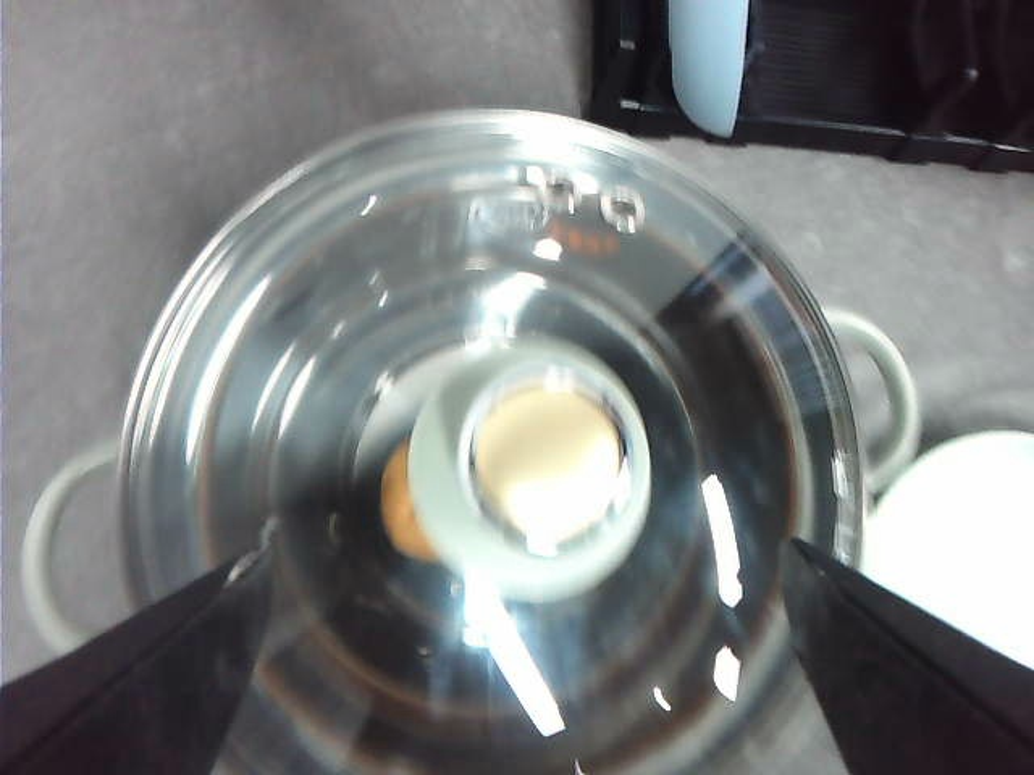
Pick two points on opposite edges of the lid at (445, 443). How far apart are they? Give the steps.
Real size ≈ 24.4 cm
Edges: (125, 443), (855, 443)
Size in pixels = 855 − 125 = 730 px
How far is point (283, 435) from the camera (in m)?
0.302
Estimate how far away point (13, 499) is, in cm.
34.9
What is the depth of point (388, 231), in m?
0.268
